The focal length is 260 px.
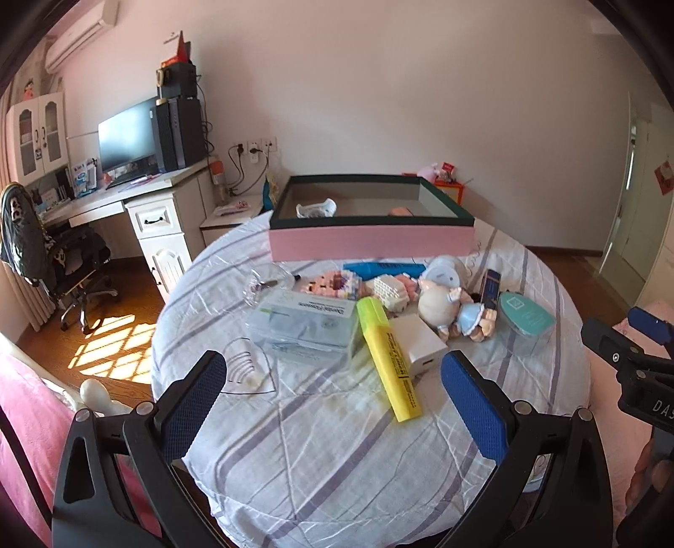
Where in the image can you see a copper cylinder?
(400, 211)

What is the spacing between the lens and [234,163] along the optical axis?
52.12 inches

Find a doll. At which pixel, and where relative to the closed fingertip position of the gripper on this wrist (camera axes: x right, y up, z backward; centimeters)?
[455, 312], offset (11.0, 0.4, -8.0)

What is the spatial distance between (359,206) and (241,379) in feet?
1.264

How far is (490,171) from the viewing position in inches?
54.68

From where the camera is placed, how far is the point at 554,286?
0.268 meters

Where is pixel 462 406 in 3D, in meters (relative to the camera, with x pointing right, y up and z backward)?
(0.051, -0.050, -0.083)

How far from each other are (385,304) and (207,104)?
153.4cm

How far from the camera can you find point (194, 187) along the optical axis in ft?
3.541

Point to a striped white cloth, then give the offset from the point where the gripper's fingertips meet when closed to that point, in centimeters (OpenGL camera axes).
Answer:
[337, 443], offset (0.4, -7.3, -1.5)

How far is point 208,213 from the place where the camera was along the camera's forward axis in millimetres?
1238

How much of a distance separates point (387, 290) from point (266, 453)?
0.592 feet

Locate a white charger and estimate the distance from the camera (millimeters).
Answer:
(417, 342), 195 millimeters

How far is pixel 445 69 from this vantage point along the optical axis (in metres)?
1.035

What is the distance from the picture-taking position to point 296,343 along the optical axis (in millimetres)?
191

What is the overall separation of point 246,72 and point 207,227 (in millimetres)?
898

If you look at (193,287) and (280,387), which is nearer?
(280,387)

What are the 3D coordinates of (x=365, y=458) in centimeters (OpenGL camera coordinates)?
(2.1, -11.5, -13.5)

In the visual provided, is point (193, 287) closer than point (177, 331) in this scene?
No

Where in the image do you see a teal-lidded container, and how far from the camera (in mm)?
(527, 321), 184 mm

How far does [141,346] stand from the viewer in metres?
1.043

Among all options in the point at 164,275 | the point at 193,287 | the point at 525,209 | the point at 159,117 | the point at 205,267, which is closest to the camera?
the point at 193,287

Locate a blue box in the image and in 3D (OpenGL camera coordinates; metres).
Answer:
(491, 287), at (0.171, -0.010, -0.240)
